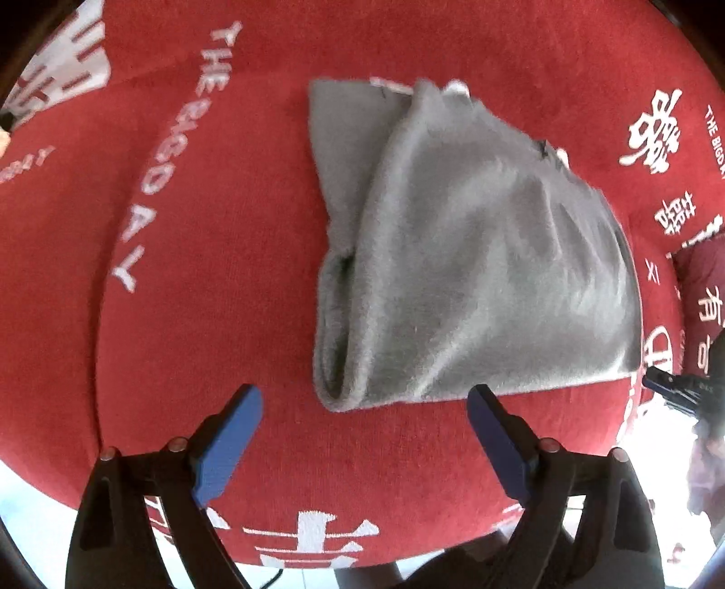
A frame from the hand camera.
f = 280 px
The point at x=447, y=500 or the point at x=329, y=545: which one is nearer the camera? the point at x=329, y=545
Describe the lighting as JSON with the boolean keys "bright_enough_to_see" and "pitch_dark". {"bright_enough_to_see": true, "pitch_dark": false}
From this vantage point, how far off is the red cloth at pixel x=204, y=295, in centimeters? 15.1 cm
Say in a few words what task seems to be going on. folding a grey garment
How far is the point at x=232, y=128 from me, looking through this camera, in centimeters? 17.6 cm
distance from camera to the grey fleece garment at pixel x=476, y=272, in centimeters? 16.9 cm
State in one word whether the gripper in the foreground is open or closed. open
